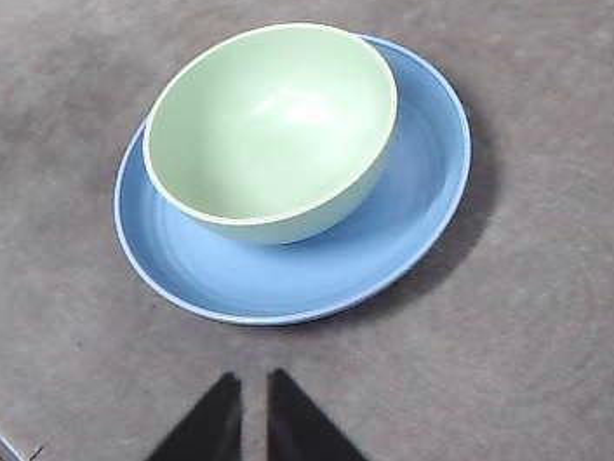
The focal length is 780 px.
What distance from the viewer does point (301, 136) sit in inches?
17.81

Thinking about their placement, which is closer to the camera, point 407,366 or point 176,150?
point 407,366

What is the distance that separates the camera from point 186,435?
3.90 inches

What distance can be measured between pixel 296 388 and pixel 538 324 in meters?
0.278

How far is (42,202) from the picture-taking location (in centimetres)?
48.4

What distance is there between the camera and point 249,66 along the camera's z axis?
1.474 ft

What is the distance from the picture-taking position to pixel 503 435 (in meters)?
0.348

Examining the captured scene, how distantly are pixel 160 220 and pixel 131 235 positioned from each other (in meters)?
0.022

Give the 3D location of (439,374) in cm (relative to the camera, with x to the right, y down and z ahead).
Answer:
(6.0, 6.6, 36.8)

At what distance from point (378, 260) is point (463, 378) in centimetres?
7.4

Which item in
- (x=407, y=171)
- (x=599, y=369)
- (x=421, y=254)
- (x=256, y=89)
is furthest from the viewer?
(x=256, y=89)

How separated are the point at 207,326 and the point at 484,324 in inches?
5.51

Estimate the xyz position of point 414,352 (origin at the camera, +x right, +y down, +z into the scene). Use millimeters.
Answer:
(51, 57, 377)

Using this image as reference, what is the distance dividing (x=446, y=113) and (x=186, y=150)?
143 millimetres

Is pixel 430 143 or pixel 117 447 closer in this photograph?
pixel 117 447

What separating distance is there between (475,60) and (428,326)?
177 mm

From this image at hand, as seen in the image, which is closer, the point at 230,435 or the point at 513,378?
the point at 230,435

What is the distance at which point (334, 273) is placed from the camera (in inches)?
15.95

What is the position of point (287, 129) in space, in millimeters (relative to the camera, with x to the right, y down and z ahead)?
(-11, -59, 456)

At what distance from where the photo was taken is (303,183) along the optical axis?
0.436 meters

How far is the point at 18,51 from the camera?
0.572 m

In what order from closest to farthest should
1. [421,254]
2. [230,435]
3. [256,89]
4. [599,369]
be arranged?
[230,435] → [599,369] → [421,254] → [256,89]

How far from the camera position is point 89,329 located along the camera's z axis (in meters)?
0.425
